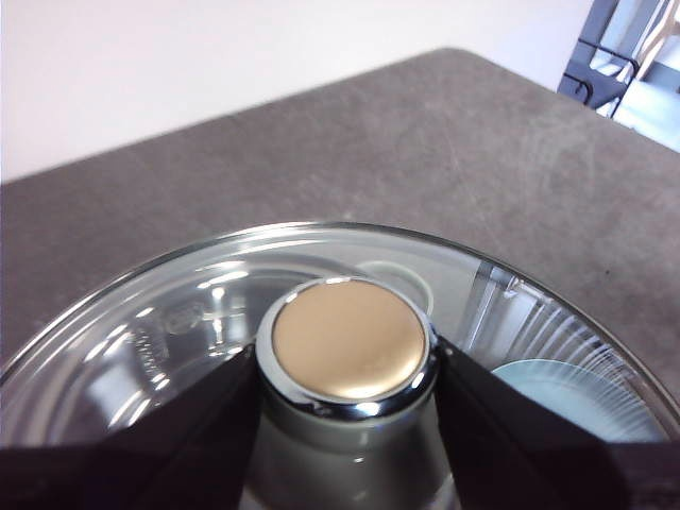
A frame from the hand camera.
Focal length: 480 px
### Out of the point at (196, 160) and the point at (219, 476), which one is the farther away?
A. the point at (219, 476)
B. the point at (196, 160)
B

### I need to know if the point at (421, 299) is closer than 8 centimetres to the camera.
A. No
B. Yes
A

### From where this photo was taken, how far away is the point at (360, 209)?
A. 93 centimetres
B. 60 centimetres
B

### how far away is the point at (196, 160) from the point at (360, 209)
A. 23 centimetres
B. 33 centimetres
C. 11 centimetres
D. 16 centimetres
A

### Is the point at (418, 265) at less than 30 centimetres from the camera?
A. Yes
B. No
A

### Compute the norm of the vector from the point at (421, 299) to the point at (219, 476).
A. 25 centimetres
B. 12 centimetres
C. 55 centimetres
B

### What is the distance between the camera and the point at (613, 376)?
A. 8 centimetres
B. 16 centimetres
C. 4 centimetres
B

